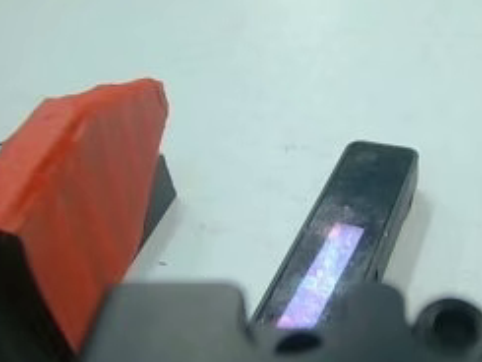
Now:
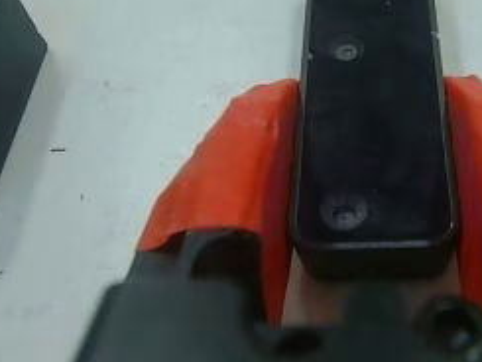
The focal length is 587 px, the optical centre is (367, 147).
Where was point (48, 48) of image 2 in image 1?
[175, 197]
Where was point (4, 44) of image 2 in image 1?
[151, 193]
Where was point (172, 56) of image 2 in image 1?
[246, 214]
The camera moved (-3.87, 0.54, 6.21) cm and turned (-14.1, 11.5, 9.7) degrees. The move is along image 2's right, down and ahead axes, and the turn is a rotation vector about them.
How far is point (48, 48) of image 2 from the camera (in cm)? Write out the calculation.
Match in image 1: (175, 197)
Lens distortion: small
With the camera's turn undone = (175, 197) rotated by (14.1, -11.5, -9.7) degrees = (33, 95)
Disparity in y = 95 - 48 = 47 px
Pixels from centre = 95 - 147 = -52 px
Depth = (focal length * move down - pixels from centre * move ahead) / disparity = (587 * 0.54 - (-52) * 6.21) / 47 = (316.98 - (-322.92)) / 47 = 639.9 / 47 = 13.6 cm
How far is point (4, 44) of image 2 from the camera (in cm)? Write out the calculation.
Match in image 1: (151, 193)
Lens distortion: small
With the camera's turn undone = (151, 193) rotated by (14.1, -11.5, -9.7) degrees = (3, 96)
Disparity in y = 96 - 44 = 52 px
Pixels from centre = 96 - 147 = -51 px
Depth = (focal length * move down - pixels from centre * move ahead) / disparity = (587 * 0.54 - (-51) * 6.21) / 52 = (316.98 - (-316.71)) / 52 = 633.69 / 52 = 12.2 cm
